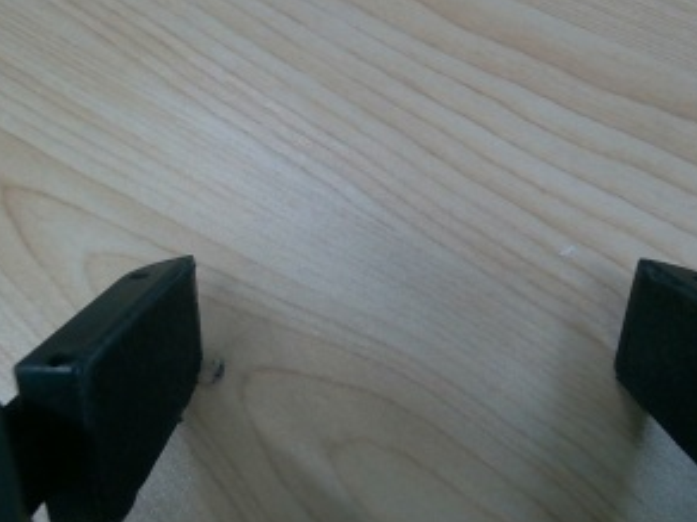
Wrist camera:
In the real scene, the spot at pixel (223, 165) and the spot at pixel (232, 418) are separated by 2 inches, point to point.
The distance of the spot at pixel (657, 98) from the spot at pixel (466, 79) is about 2 inches.
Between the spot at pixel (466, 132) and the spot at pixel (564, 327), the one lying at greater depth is the spot at pixel (466, 132).
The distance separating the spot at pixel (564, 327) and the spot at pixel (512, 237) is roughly 1 inch.
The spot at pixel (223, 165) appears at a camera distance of 5 inches.
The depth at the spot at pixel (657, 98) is 5 inches.
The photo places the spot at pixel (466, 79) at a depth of 5 inches.
